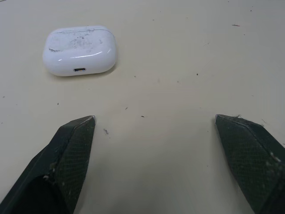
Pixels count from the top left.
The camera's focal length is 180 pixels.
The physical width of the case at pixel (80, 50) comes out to 47 millimeters.
